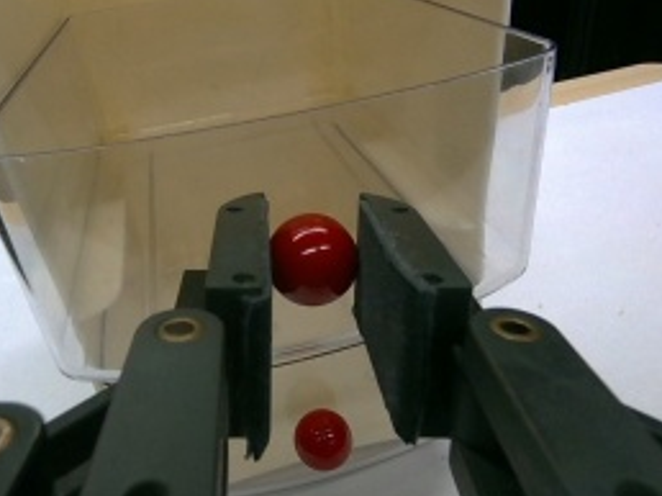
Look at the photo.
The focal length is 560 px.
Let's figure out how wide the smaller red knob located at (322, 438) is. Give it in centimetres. 1.6 centimeters
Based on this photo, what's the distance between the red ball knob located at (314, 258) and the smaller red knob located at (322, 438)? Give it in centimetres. 8.8 centimeters
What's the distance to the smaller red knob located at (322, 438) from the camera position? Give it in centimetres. 16.1 centimeters
